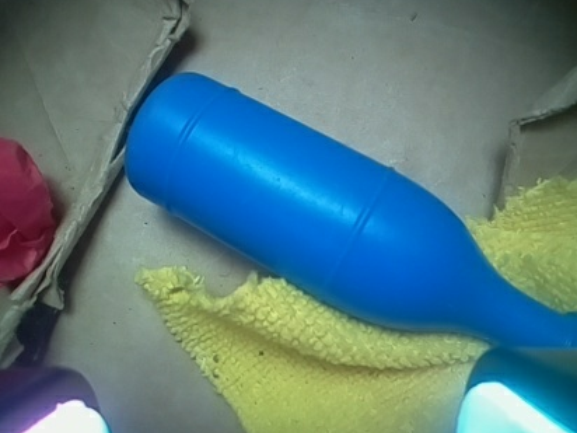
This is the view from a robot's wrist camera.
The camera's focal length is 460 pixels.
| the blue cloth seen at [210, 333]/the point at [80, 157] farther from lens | not in frame |
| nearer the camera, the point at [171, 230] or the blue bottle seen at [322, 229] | the blue bottle seen at [322, 229] |
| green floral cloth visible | nope |
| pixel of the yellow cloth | [364, 411] |
